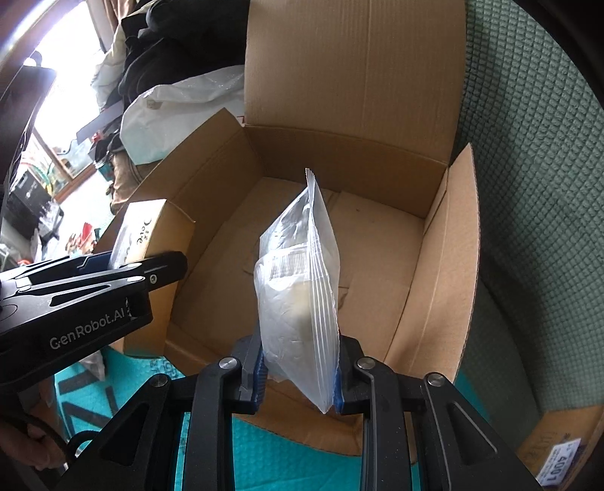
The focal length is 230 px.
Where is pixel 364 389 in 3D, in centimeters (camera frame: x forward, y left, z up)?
(6.8, -2.3, -4.5)

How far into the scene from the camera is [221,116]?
218 mm

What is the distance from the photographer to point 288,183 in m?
0.30

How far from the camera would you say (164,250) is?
0.13m

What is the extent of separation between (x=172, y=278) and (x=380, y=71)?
0.750 ft

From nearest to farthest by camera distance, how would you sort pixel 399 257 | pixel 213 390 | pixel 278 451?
pixel 213 390 → pixel 278 451 → pixel 399 257

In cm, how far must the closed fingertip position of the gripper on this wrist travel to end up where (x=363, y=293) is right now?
10.6

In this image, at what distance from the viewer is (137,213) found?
12.5cm

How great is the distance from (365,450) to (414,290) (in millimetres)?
168

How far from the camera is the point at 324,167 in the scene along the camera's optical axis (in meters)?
0.25

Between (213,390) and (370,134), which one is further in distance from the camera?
(370,134)

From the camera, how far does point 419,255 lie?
22.3 centimetres

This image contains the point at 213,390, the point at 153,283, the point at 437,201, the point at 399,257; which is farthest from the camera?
the point at 399,257

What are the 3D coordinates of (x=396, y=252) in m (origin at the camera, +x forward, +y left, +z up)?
(0.230, -0.104, 0.005)

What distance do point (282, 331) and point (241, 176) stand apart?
0.804 ft

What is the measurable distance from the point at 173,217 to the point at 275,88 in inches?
6.90

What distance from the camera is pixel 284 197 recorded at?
0.942 ft

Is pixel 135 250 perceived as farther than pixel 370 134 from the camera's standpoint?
No

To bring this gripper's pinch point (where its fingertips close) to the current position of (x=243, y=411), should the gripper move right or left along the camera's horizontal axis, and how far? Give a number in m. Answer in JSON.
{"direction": "left", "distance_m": 0.020}

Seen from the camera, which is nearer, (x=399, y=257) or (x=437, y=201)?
(x=437, y=201)

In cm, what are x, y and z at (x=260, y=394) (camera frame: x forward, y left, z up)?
(7.2, 1.4, -4.9)

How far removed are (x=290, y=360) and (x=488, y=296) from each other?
0.27 meters

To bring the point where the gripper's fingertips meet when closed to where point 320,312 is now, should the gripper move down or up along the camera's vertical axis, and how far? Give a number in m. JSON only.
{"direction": "up", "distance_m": 0.017}

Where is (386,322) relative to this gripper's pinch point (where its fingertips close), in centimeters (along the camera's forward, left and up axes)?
(7.1, -8.1, -2.4)

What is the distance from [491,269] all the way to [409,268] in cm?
12.5

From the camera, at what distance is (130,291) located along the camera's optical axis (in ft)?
0.23

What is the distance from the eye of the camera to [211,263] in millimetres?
257
